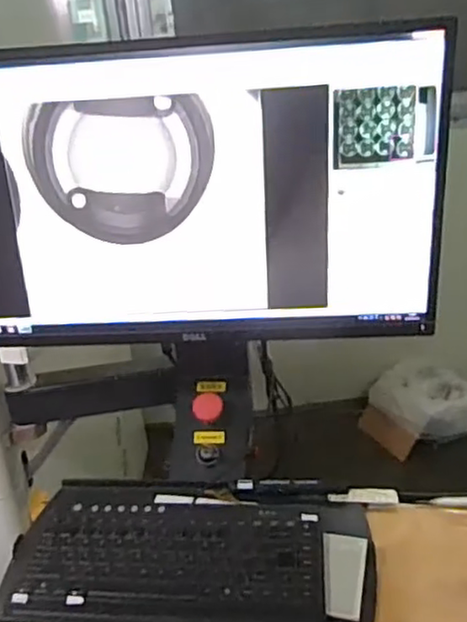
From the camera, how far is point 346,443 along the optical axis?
7.390ft

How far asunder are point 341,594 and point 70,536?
0.295 meters

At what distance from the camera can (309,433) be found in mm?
2322

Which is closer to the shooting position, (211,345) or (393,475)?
(211,345)

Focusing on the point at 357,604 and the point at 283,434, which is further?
the point at 283,434

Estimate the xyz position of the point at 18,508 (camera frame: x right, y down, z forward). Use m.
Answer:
(-0.334, 0.306, 0.986)

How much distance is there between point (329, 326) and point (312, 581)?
28.3 centimetres

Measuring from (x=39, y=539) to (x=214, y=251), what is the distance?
14.70 inches

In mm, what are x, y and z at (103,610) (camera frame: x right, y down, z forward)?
(-130, 298, 628)

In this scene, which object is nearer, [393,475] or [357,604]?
[357,604]

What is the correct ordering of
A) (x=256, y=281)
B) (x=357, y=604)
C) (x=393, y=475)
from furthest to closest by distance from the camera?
1. (x=393, y=475)
2. (x=256, y=281)
3. (x=357, y=604)

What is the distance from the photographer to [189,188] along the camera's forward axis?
71.5 cm

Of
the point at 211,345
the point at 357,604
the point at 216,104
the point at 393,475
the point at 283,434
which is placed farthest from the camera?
the point at 283,434

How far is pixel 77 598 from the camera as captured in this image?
62.8cm

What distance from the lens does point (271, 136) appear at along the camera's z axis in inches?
27.12

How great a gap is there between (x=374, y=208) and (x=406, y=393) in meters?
1.558

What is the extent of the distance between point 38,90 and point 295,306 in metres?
0.363

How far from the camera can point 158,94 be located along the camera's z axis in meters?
0.683

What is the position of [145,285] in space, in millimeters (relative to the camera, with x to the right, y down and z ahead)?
(-102, -29, 760)

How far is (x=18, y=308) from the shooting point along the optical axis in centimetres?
76.2

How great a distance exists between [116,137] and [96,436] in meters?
1.008

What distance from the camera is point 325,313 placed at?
0.753 meters

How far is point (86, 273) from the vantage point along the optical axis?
0.752 metres
